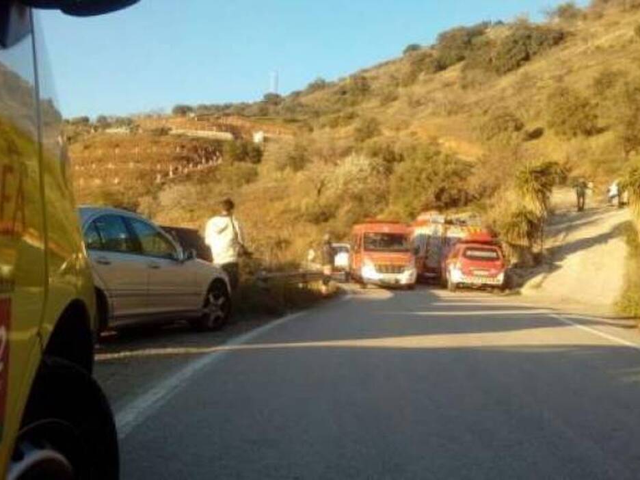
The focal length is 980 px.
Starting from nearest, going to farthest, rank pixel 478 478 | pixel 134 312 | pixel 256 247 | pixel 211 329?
pixel 478 478 → pixel 134 312 → pixel 211 329 → pixel 256 247

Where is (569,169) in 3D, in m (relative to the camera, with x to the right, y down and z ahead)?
(15.24, -4.27, 59.49)

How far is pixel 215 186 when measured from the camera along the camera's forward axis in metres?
72.0

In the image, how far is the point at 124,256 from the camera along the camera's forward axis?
11.5 meters

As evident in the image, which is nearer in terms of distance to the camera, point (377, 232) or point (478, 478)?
point (478, 478)

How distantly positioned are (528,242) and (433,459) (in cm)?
3406

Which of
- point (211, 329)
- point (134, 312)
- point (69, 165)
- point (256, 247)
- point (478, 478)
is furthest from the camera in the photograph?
point (256, 247)

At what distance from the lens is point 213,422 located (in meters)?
7.01

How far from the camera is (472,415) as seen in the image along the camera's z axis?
7377 mm

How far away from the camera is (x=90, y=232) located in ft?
35.9

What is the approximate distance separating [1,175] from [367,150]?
218 ft

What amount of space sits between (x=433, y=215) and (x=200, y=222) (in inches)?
535

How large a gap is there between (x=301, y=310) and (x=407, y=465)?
13822 millimetres

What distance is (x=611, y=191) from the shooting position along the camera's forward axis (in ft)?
159

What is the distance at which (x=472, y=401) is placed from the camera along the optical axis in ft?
26.2

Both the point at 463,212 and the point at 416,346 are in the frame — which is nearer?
the point at 416,346

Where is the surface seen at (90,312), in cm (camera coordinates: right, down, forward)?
(-102, 32, 437)

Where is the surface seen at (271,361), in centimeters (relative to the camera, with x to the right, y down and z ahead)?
(-52, 129, 1046)

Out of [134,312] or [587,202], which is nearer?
[134,312]

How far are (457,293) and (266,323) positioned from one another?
691 inches

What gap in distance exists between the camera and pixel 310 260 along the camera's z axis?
3692cm

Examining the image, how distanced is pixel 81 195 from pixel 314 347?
42.6 meters

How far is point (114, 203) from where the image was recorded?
146ft
